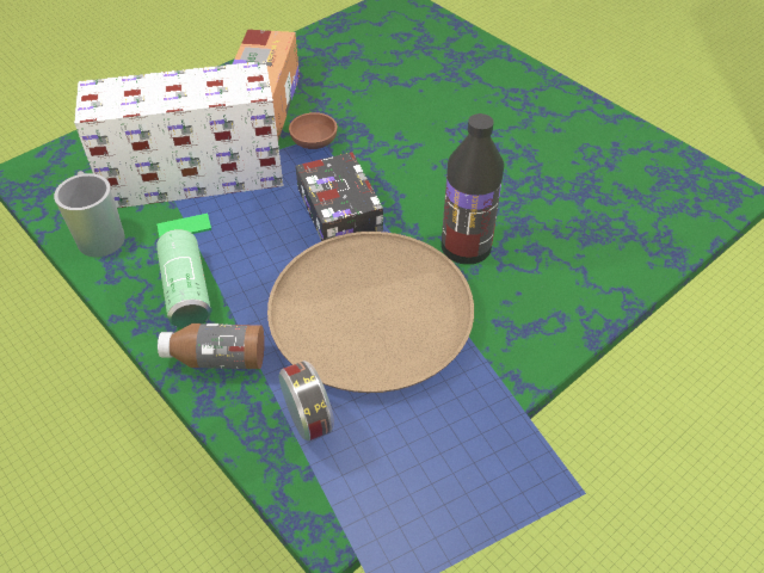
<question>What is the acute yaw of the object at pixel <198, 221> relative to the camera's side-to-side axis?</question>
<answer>17°</answer>
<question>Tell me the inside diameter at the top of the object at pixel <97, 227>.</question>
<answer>62mm</answer>
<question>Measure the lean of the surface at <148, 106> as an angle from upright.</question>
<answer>90°</answer>
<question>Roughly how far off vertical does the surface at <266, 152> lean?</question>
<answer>0°</answer>
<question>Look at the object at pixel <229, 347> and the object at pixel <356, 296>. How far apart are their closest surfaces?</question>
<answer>9mm</answer>
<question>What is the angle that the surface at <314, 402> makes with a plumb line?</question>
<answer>51°</answer>
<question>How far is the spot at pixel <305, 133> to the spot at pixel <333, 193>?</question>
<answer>200mm</answer>
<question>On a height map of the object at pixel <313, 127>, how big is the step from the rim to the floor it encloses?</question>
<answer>16mm</answer>
